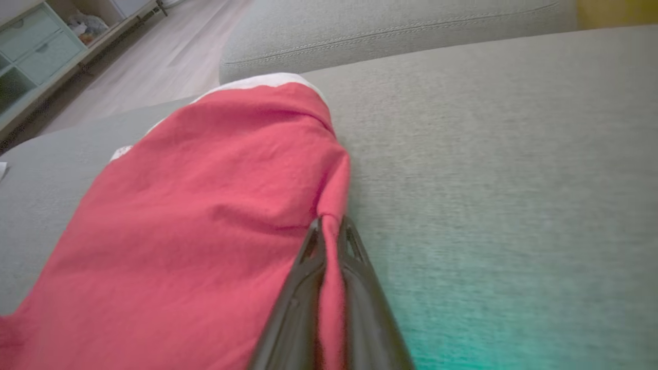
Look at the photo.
[request] From where this photo was taken, how far away is the spot at pixel (498, 334), in inches? Just the number.
[reply] 3.4
[request] From where this photo was taken, how far away is the spot at pixel (177, 143), in inches? Just the number.
[reply] 5.1
[request] From where this photo was taken, how far away is the spot at pixel (340, 105), in inches? Just the number.
[reply] 7.4
